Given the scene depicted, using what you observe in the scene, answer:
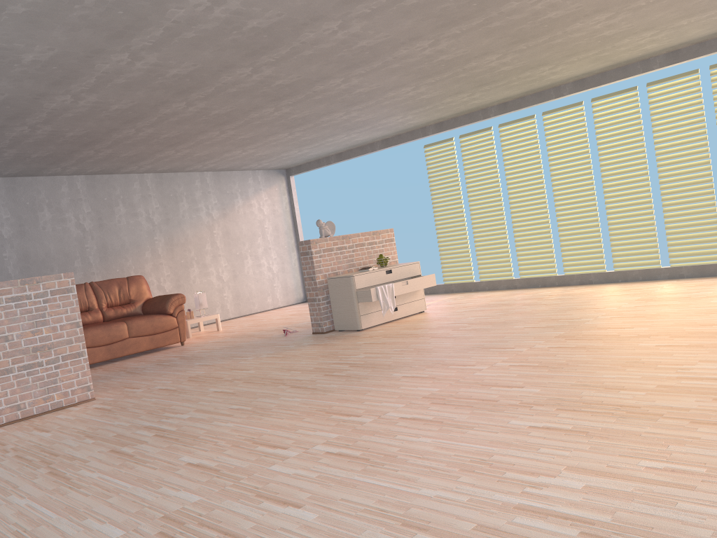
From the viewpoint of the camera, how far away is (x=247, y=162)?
388 inches

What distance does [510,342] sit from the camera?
15.8ft

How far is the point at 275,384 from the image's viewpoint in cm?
460

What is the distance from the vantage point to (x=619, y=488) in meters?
2.07

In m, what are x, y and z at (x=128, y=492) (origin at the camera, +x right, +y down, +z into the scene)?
(-1.02, 0.99, 2.76)

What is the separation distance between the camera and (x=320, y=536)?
80.8 inches

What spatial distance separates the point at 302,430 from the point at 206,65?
9.78ft

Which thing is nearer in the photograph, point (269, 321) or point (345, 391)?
point (345, 391)

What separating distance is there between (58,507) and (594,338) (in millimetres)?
3562

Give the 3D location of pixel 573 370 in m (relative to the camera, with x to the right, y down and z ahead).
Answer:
(1.28, 0.60, 3.70)

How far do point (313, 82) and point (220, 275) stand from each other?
5.20m

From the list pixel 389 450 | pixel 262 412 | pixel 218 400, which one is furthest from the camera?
pixel 218 400

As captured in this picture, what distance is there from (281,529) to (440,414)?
4.18 ft

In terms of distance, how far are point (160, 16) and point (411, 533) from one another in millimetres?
3250

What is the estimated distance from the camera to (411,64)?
5631mm

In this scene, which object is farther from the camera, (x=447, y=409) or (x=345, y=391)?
(x=345, y=391)

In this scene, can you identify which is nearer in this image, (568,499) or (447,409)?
(568,499)

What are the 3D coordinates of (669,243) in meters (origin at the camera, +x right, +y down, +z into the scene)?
(3.52, -0.29, 7.02)

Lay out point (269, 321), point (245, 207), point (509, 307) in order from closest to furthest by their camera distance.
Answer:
1. point (509, 307)
2. point (269, 321)
3. point (245, 207)

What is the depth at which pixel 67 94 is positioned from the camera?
5.00m

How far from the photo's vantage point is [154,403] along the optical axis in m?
4.56

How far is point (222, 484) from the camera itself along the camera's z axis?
106 inches

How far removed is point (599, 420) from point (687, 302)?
3213 millimetres
